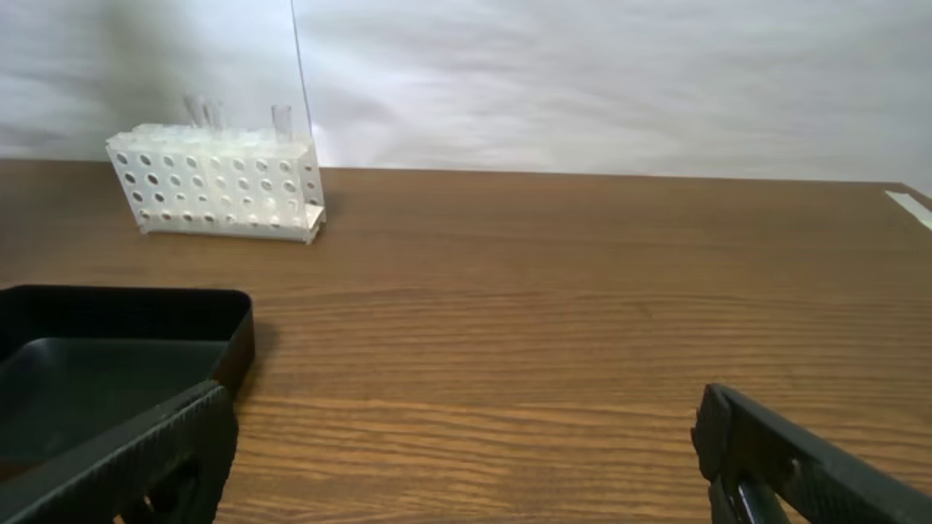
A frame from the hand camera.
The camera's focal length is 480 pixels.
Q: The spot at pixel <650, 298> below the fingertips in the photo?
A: no
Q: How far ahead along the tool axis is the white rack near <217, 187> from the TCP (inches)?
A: 13.8 inches
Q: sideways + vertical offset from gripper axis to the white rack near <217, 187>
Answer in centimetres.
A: 23.8 centimetres to the left, 7.2 centimetres down
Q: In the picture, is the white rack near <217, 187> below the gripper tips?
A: no
